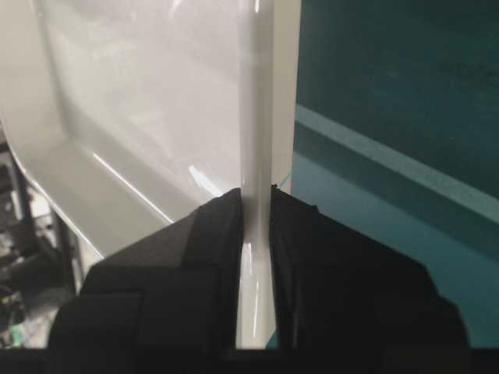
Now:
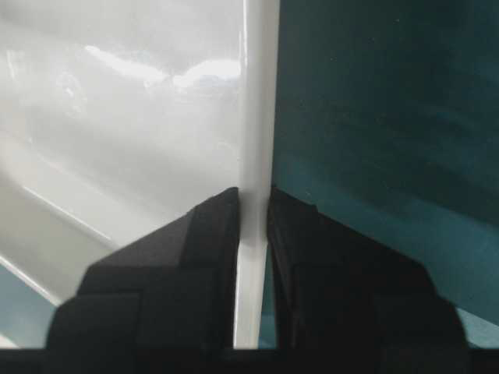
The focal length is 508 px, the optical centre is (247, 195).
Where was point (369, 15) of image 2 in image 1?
out of view
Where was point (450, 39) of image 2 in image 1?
out of view
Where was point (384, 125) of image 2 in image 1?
out of view
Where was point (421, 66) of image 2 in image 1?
out of view
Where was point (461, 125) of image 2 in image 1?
out of view
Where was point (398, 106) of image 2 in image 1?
out of view
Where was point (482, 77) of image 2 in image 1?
out of view
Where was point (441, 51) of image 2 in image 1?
out of view
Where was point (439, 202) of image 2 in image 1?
out of view
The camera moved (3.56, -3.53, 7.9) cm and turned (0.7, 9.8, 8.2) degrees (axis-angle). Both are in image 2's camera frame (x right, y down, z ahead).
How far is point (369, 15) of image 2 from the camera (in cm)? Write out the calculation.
Same point in image 1: out of view, so can't triangulate
Estimated depth ≈ 13.9 cm
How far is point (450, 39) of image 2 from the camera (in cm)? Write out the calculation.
Same point in image 1: out of view, so can't triangulate
Estimated depth ≈ 12.9 cm
